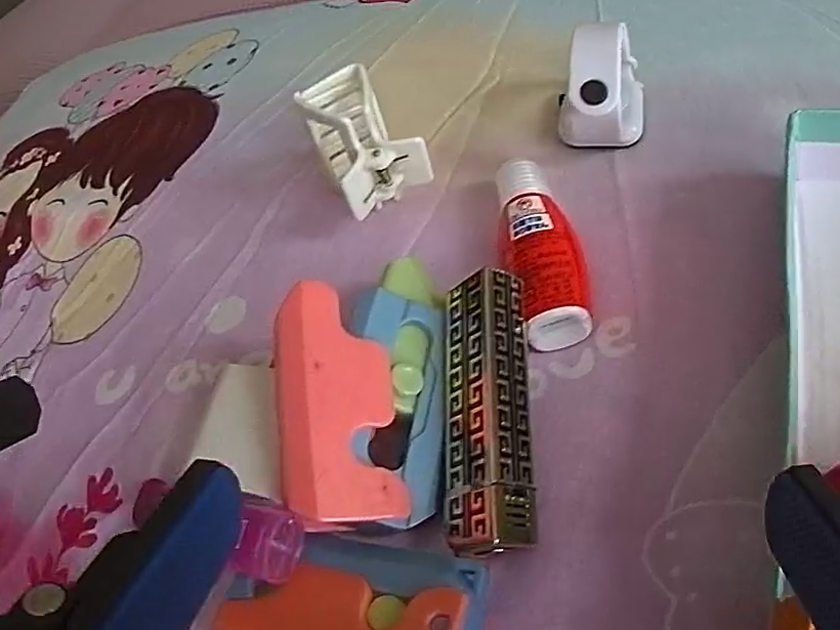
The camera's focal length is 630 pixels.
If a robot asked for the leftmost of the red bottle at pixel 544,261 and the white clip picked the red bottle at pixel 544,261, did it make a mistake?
Yes.
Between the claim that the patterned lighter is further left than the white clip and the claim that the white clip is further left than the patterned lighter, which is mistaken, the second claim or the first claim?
The first claim.
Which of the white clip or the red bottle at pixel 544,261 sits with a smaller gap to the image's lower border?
The red bottle.
